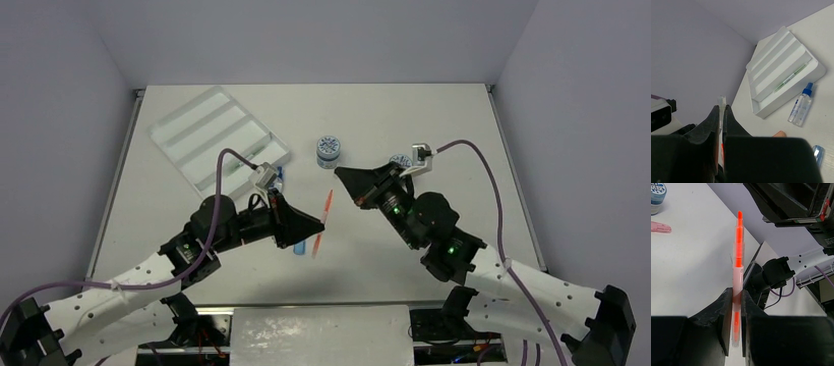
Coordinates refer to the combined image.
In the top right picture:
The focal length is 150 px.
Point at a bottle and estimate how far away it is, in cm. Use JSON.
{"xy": [801, 104], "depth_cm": 40.8}
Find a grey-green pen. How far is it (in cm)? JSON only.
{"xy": [790, 79], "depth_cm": 52.0}
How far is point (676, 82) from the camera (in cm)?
72.9
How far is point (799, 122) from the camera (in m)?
0.409
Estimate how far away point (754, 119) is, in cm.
59.2
